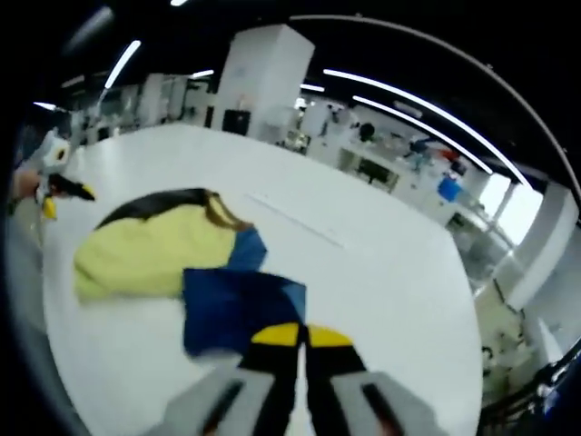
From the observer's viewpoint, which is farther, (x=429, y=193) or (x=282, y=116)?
(x=282, y=116)

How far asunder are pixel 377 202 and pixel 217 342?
733 millimetres

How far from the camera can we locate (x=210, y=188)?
1.536 feet

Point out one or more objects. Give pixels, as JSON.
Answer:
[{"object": "blue sleeve", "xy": [238, 304]}]

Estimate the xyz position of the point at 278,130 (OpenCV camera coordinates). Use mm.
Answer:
(-346, -1730, 2827)

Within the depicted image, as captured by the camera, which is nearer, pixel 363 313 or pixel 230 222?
pixel 363 313

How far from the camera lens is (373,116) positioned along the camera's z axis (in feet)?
17.075

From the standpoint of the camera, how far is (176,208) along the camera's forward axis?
350 millimetres

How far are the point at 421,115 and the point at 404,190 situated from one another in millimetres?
4994

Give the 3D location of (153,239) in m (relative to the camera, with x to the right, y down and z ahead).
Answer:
(-0.248, 0.009, 0.257)

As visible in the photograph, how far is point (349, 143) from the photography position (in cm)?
226.1

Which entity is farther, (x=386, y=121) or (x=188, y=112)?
(x=386, y=121)

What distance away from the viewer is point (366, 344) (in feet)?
0.750

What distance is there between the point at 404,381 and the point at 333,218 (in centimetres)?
41.5

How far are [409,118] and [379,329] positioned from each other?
6886 mm

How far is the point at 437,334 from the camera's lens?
256 mm

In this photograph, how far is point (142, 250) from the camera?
0.227 metres

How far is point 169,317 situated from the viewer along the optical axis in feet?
0.606
